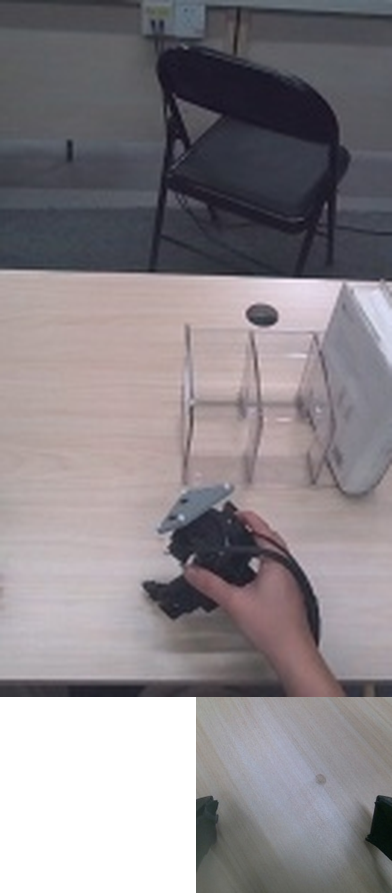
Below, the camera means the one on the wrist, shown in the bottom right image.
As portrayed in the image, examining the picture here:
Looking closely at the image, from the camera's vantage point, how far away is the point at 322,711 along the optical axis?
129mm

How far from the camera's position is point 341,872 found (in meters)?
0.098

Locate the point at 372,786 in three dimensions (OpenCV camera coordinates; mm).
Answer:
(44, -5, 114)

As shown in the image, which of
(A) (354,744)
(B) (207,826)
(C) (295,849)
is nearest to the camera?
(B) (207,826)

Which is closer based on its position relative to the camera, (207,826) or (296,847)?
(207,826)

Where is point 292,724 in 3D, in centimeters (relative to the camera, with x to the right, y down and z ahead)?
(-0.1, -4.5, 12.4)

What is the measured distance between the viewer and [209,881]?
0.299ft

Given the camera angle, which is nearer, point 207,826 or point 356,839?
point 207,826

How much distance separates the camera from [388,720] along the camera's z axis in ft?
0.427

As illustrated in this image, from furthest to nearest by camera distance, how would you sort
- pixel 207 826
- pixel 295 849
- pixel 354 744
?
pixel 354 744
pixel 295 849
pixel 207 826

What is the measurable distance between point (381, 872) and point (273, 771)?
7.7 cm

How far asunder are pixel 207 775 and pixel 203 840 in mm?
47

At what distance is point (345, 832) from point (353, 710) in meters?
0.080

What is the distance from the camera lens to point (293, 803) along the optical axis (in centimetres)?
10.7

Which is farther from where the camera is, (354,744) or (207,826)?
(354,744)

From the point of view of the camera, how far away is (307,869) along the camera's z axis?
0.318 ft

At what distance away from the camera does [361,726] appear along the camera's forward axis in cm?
12.7

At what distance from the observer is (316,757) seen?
11.8 cm

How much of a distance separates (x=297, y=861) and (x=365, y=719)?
0.323 feet

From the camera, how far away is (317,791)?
0.111 meters

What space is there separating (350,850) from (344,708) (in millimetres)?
91

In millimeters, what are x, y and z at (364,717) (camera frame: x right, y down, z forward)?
(45, -50, 130)

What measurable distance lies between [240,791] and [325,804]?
0.048m
